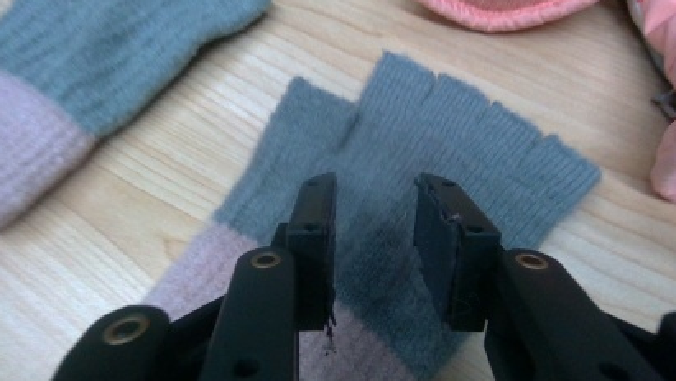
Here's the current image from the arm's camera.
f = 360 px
Operator: Is the point at (397,100) in front of the point at (484,36), as seen from the camera? Yes or no?
Robot: yes
Operator: Give the depth of the point at (357,50) relative to the camera.
Robot: roughly 0.167 m
Operator: Camera-to-point at (170,201) range?
Robot: roughly 0.140 m
Operator: Is the point at (300,43) less than 0.3 m away from where the picture was taken? Yes or no?
Robot: yes
Operator: Between the point at (561,71) and the point at (599,183), which is nearer the lens?
Robot: the point at (599,183)
